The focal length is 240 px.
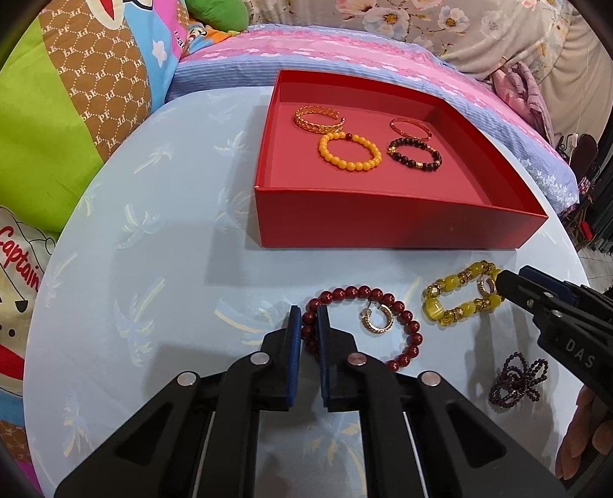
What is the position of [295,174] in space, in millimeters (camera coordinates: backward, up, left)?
(-188, 61, 9)

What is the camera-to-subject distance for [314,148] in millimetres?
212

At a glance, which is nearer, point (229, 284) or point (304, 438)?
point (304, 438)

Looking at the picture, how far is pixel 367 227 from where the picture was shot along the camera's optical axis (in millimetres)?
131

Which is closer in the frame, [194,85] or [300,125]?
[300,125]

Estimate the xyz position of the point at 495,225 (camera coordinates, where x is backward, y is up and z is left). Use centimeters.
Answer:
(-13.4, 1.7, -13.7)

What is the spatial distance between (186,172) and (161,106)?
0.23m

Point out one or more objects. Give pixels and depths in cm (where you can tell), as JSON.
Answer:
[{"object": "gold cuff", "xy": [317, 118], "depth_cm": 25.2}, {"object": "gold hoop earring", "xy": [376, 320]}, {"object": "thin red bangle", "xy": [409, 127]}, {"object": "dark red bead bracelet", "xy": [386, 299]}, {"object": "orange bead bracelet", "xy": [349, 151]}, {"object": "light blue round table", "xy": [171, 250], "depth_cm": 14.1}]

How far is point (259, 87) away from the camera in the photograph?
12.50 inches

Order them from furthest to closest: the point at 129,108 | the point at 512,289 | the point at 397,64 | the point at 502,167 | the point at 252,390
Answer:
1. the point at 397,64
2. the point at 129,108
3. the point at 502,167
4. the point at 512,289
5. the point at 252,390

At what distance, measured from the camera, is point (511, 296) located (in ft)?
0.38

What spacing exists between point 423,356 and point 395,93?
31.7 cm

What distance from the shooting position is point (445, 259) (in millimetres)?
156

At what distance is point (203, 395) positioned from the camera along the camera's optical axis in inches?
2.38

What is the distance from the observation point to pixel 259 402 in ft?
0.20

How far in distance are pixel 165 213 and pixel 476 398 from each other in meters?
0.25

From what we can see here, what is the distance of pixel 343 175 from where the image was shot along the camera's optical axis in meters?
0.19

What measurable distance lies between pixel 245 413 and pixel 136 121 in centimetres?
37.3
